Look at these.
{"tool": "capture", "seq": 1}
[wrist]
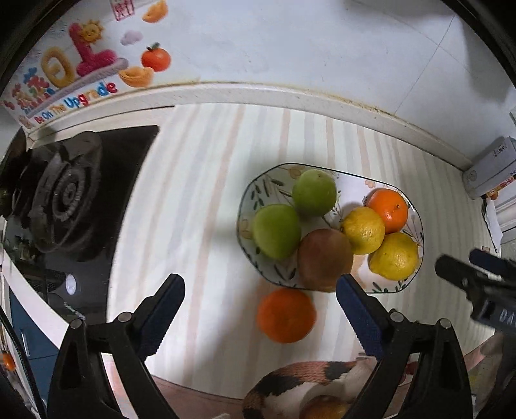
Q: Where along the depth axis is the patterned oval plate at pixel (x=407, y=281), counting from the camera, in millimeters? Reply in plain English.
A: Looks like 208 millimetres.
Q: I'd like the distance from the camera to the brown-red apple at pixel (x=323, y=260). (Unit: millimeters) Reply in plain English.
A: About 176 millimetres from the camera.
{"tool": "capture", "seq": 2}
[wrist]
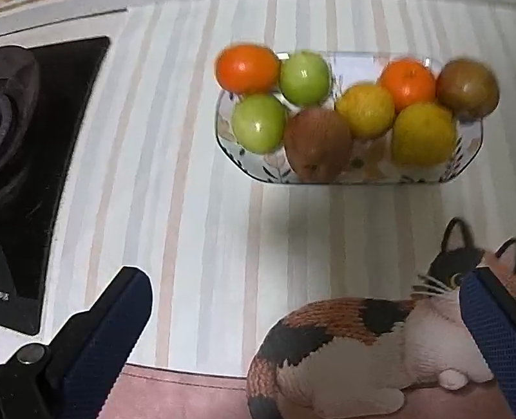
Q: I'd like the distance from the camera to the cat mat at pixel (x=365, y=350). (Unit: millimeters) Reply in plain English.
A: Depth: 328 millimetres.
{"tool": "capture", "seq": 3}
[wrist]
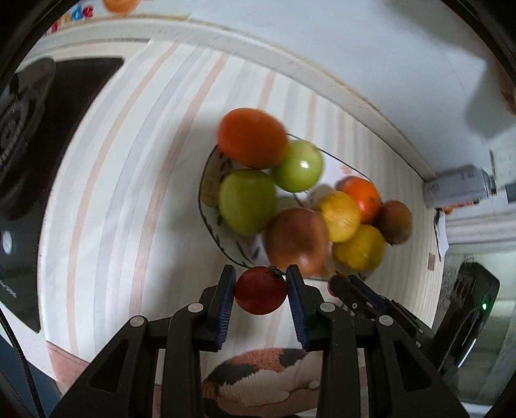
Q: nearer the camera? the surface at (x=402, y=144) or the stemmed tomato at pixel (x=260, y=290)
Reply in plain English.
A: I'd say the stemmed tomato at pixel (x=260, y=290).
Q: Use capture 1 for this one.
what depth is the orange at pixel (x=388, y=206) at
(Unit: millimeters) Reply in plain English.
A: Estimated at 212 millimetres.
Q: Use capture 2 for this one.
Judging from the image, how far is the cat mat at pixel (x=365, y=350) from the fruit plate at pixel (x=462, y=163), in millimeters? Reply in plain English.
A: About 201 millimetres.
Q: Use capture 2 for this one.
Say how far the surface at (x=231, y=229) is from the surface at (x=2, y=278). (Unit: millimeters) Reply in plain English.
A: Around 283 millimetres.
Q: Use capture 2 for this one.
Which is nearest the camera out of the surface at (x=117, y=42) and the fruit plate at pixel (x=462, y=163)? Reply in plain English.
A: The fruit plate at pixel (x=462, y=163) is closest.
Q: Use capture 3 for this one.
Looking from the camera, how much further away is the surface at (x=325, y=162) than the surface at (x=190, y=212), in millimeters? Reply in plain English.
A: It's 47 millimetres farther away.
